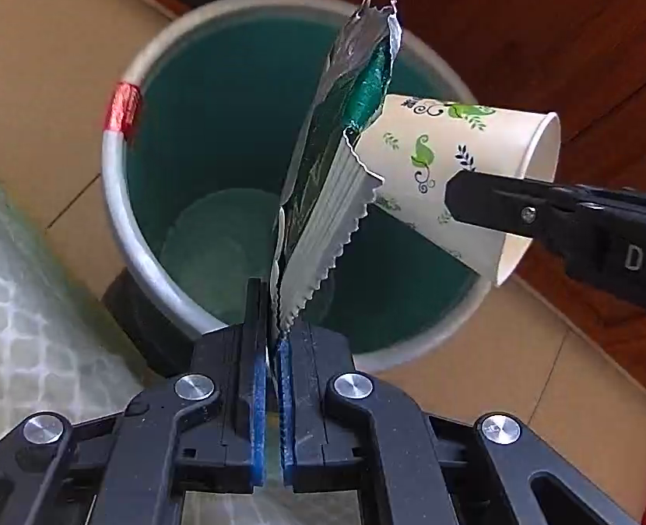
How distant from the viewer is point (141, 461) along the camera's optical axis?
64 millimetres

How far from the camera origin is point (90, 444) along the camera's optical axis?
73 millimetres

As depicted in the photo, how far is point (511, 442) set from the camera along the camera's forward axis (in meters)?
0.072

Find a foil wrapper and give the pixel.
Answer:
[333, 174]

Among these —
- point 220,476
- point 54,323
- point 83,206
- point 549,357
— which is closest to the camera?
point 220,476

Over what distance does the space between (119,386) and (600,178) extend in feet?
1.764

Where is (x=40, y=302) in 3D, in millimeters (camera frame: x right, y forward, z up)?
(-95, 143, -17)

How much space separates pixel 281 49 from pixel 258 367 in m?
0.273

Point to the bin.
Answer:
(153,260)

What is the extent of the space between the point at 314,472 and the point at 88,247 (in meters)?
0.623

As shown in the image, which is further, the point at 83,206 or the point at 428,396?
the point at 428,396

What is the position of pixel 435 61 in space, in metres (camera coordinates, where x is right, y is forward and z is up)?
(0.080, 0.300, 0.133)

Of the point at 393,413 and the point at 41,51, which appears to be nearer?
the point at 393,413

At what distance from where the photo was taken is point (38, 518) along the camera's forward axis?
52 millimetres

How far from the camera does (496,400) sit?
0.742m

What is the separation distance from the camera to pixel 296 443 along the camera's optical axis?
0.077m

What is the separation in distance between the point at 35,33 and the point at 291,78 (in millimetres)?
600

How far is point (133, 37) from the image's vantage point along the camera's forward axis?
68.9 cm

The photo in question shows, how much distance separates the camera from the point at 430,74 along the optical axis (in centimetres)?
30.3
